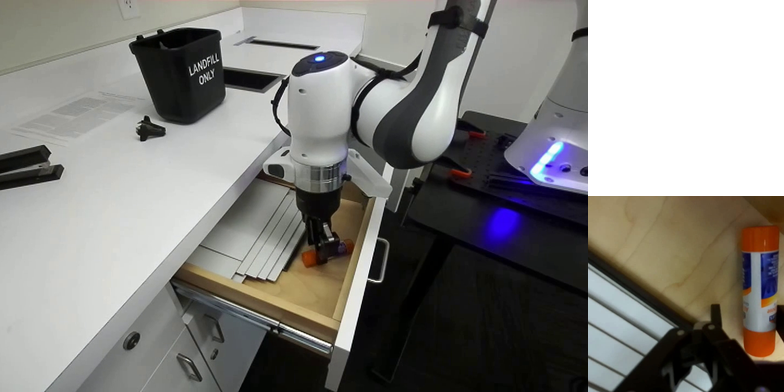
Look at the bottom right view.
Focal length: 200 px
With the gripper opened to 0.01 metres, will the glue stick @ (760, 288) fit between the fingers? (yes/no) No
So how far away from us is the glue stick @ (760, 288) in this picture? Its depth is about 0.146 metres.
